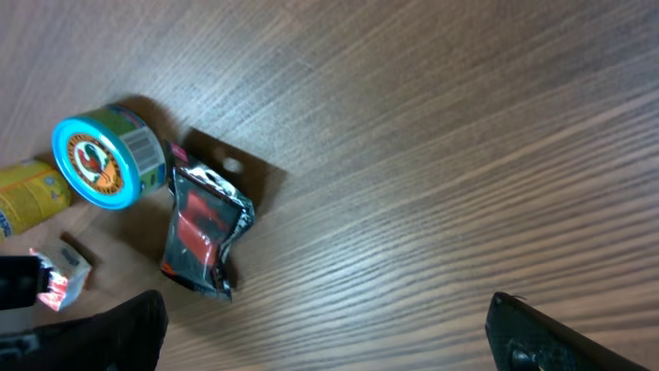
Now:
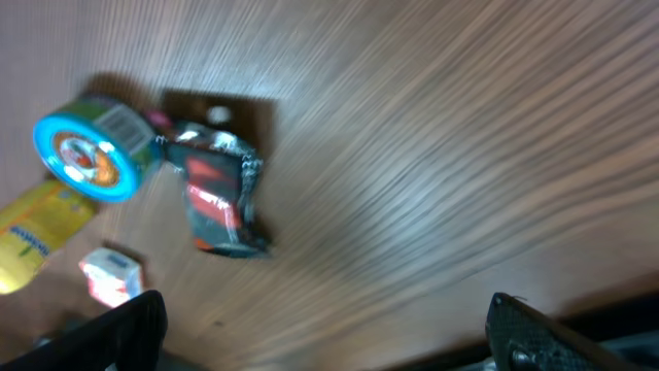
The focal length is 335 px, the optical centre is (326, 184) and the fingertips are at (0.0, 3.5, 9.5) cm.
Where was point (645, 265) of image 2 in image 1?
out of view
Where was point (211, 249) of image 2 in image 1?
[174, 276]
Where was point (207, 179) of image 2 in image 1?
[200, 216]
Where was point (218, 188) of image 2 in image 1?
[208, 226]
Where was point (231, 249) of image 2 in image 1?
[193, 282]
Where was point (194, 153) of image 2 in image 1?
[197, 189]
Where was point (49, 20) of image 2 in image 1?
[117, 42]
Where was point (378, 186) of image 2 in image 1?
[352, 269]
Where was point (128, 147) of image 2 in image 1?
[140, 167]
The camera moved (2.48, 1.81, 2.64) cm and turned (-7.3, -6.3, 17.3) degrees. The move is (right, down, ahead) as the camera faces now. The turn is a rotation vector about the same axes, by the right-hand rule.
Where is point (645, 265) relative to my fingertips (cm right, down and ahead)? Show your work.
Match in image 1: out of view, so can't triangulate
Estimated depth ≈ 21.6 cm
Right of the camera ≈ 20.8 cm
Down from the camera ≈ 5.3 cm
From the fingertips = (right, down, depth) - fingertips = (20.8, 5.3, 21.6) - (0.0, 3.5, 9.5) = (20.8, 1.8, 12.1) cm
Between the fingers? no
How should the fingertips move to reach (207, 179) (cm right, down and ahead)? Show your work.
Match in image 1: (200, 216)
Lens distortion: small
Corrected for the turn = (200, 216) rotated by (7.3, 6.3, -17.3) degrees = (249, 203)
Parallax in x = 249 - 207 = 42 px
Pixels from centre = 249 - 326 = -77 px
Depth = (focal length · move right - pixels from centre · move ahead) / parallax = (335 · 2.48 - (-77) · 2.64) / 42 = (830.8 - (-203.28)) / 42 = 1034.08 / 42 = 24.6 cm
Right of the camera = (x - centre x) · depth / focal length = (207 - 326) · 24.6 / 335 = -8.7 cm
Down from the camera = (y - centre y) · depth / focal length = (179 - 184) · 24.6 / 335 = -0.4 cm
From the fingertips = (right, down, depth) - fingertips = (-8.7, -0.4, 24.6) - (0.0, 3.5, 9.5) = (-8.7, -3.9, 15.1) cm
Between the fingers? no
